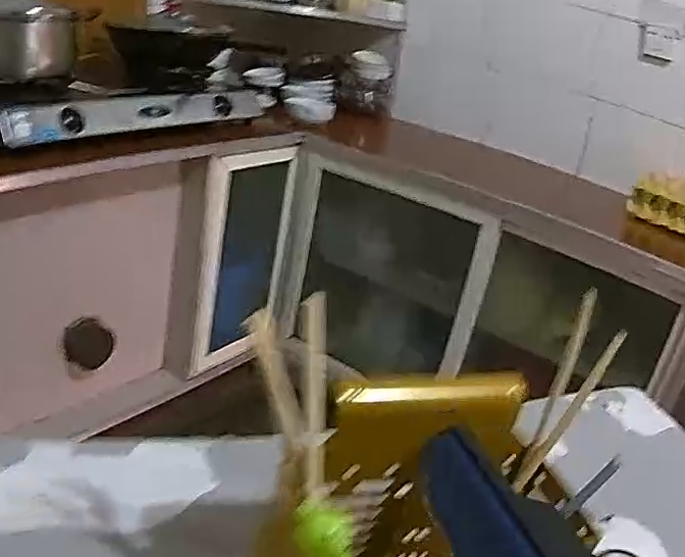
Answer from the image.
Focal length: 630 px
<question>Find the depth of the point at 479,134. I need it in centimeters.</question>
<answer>192.1 cm</answer>
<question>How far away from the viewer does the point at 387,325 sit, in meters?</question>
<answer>1.638 m</answer>
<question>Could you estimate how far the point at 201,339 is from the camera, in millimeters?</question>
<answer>1544 mm</answer>
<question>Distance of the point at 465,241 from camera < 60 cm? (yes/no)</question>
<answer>no</answer>
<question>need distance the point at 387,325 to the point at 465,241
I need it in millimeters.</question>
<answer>335 mm</answer>
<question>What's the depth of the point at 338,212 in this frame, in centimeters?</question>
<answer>161.3 cm</answer>
